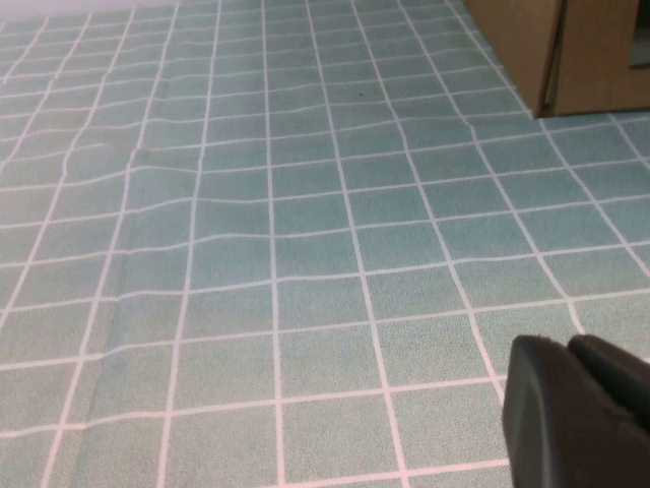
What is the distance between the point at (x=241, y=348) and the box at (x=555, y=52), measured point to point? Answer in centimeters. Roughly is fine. 29 centimeters
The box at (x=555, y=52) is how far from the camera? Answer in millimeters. 420 millimeters
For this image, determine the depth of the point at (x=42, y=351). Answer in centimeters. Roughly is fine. 31 centimeters
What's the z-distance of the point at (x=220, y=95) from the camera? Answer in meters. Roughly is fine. 0.52 meters
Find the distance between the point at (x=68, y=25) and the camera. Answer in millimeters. 673 millimeters
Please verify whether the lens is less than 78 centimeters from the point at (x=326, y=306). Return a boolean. true
